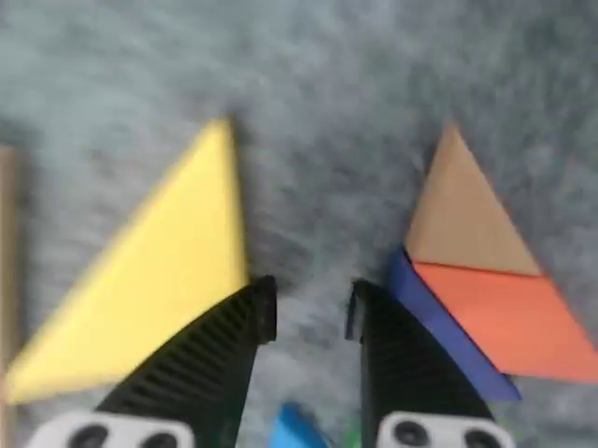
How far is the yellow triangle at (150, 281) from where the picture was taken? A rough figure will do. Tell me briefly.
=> Somewhere near 120 millimeters.
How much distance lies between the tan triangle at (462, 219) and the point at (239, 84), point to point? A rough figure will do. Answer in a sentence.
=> My estimate is 62 millimeters.
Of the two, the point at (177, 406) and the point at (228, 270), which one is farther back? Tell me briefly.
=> The point at (228, 270).
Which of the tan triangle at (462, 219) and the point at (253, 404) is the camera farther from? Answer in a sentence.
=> The point at (253, 404) lies farther out.
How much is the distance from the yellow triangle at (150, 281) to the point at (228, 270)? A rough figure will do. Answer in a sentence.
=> I get 23 millimeters.
